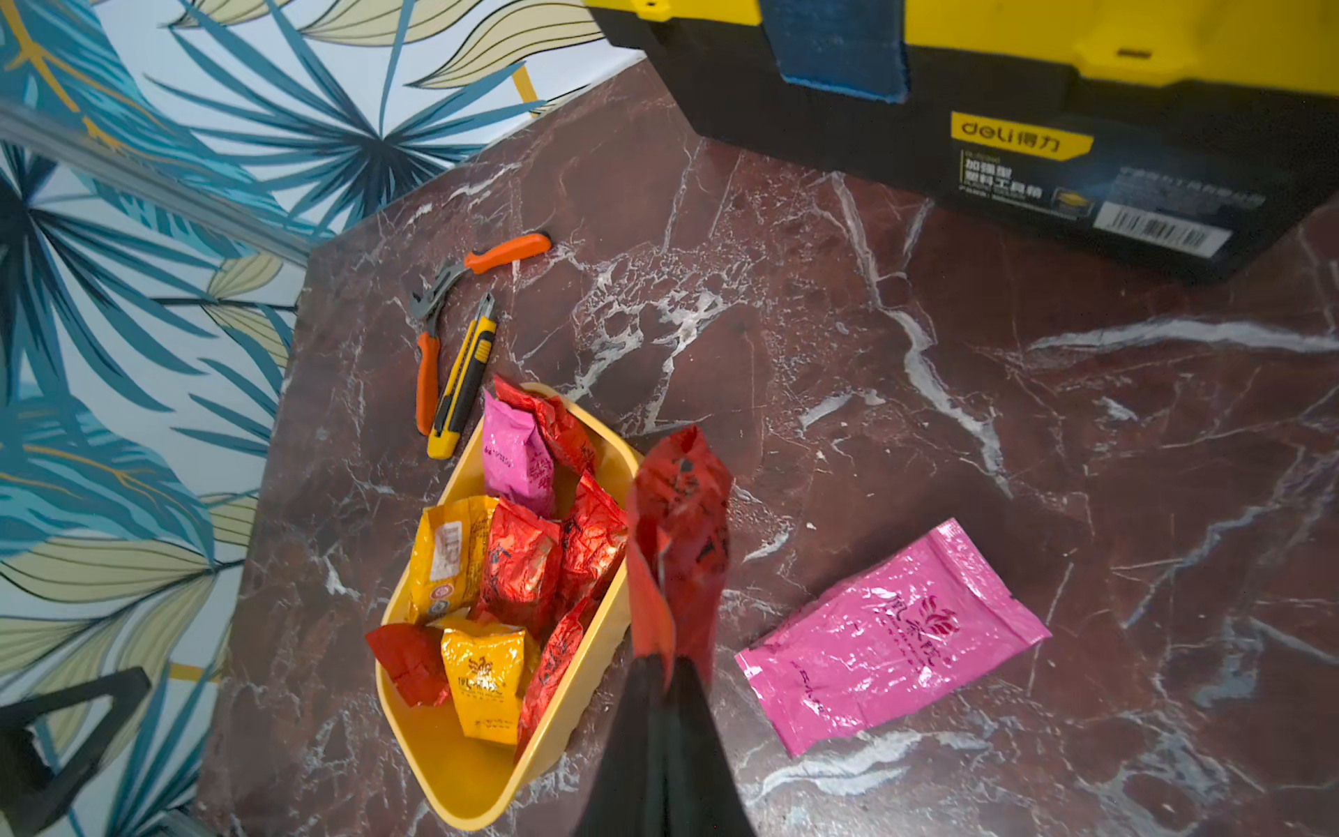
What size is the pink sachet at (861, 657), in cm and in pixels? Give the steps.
Real size ~ 13.6 cm
Endpoints: (766, 713), (999, 578)
Apparent size = sqrt((999 - 766)**2 + (713 - 578)**2) = 269 px
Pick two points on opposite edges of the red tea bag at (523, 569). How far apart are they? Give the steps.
Real size ~ 5.2 cm
Endpoints: (485, 562), (558, 576)
Apparent size = sqrt((558 - 485)**2 + (576 - 562)**2) = 74 px
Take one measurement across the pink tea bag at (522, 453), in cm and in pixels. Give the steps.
Real size ~ 4.7 cm
Endpoints: (483, 455), (549, 452)
Apparent size = sqrt((549 - 483)**2 + (455 - 452)**2) = 66 px
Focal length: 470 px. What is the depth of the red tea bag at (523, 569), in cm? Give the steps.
Distance from the camera = focal length * real size / apparent size = 470 * 5.2 / 74 = 33.0 cm
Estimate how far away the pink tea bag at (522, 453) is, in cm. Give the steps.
Distance from the camera = focal length * real size / apparent size = 470 * 4.7 / 66 = 33.5 cm
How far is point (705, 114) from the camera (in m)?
0.344
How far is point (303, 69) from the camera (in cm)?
49.9
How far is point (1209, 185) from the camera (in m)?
0.169
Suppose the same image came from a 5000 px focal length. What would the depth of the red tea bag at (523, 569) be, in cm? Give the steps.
Distance from the camera = focal length * real size / apparent size = 5000 * 5.2 / 74 = 351.4 cm
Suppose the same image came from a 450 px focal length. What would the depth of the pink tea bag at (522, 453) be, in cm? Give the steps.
Distance from the camera = focal length * real size / apparent size = 450 * 4.7 / 66 = 32.0 cm
